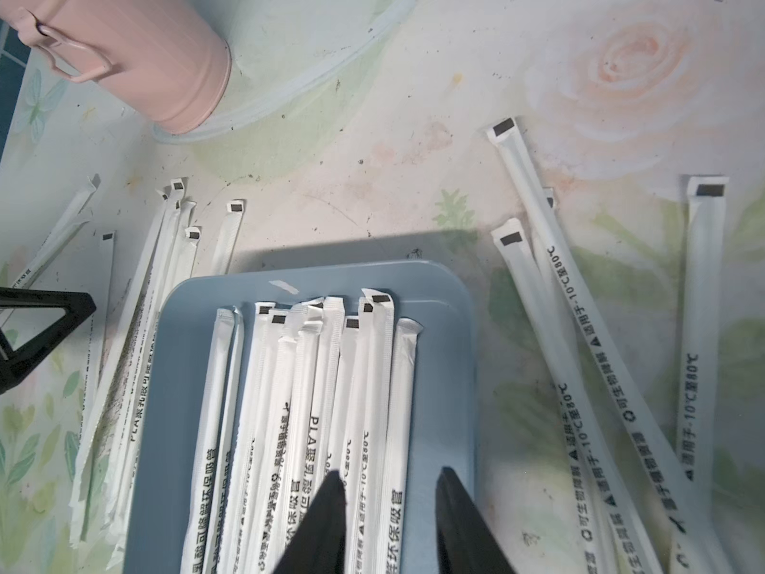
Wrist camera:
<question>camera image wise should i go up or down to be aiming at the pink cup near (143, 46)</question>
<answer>up</answer>
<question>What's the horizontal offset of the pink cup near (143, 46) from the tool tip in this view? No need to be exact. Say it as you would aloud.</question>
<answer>seventeen centimetres to the left</answer>
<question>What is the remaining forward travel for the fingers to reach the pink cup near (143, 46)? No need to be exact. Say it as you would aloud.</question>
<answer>twenty-one centimetres</answer>
